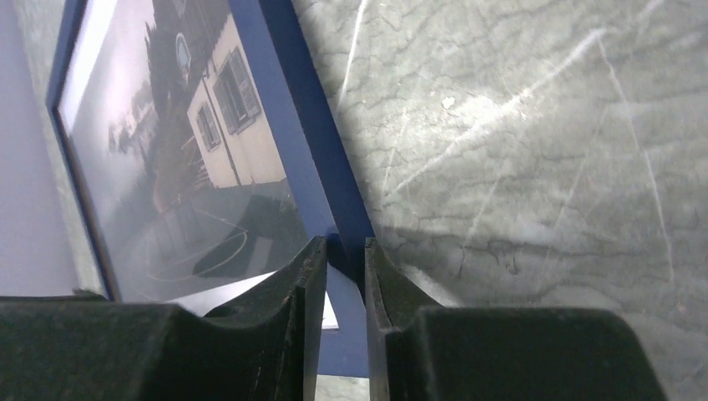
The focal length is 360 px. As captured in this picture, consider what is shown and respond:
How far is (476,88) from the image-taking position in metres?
0.118

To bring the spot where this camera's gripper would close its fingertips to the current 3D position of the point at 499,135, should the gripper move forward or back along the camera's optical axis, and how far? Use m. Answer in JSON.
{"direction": "back", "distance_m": 0.033}

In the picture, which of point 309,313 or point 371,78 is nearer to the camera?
point 309,313

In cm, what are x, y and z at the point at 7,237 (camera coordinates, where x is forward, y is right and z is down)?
(58.0, -57.0, 6.3)

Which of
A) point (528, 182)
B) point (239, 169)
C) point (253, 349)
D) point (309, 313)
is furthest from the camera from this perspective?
point (239, 169)

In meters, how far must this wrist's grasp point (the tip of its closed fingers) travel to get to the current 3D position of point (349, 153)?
0.040

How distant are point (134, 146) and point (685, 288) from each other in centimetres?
36.0

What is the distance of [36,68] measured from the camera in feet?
1.765

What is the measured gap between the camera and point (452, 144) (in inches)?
5.03

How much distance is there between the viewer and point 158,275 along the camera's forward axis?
0.338 m

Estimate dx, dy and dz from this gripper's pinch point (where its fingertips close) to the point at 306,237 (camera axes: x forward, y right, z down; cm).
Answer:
(2.9, -2.1, 0.0)

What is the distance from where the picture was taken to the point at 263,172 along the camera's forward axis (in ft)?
0.631

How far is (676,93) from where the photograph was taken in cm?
8.7

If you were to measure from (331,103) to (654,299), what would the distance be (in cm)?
13.3

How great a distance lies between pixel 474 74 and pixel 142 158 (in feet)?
0.949

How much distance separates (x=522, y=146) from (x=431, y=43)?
4.8cm

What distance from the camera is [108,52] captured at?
0.999 ft

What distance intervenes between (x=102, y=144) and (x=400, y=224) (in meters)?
0.362

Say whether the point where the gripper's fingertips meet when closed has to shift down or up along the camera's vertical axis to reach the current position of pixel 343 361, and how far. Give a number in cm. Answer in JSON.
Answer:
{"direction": "down", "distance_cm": 5.9}

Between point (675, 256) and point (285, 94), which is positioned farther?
point (285, 94)

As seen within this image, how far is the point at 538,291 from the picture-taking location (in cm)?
11.7

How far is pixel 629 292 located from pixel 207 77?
0.219 m

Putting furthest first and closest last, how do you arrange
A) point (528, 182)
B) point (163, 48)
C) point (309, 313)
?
point (163, 48)
point (528, 182)
point (309, 313)

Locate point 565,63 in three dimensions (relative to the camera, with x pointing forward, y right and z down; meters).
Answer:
(0.101, 0.058, -0.038)

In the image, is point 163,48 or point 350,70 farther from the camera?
point 163,48

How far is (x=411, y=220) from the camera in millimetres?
145

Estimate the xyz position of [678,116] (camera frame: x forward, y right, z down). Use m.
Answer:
(0.088, 0.078, -0.020)
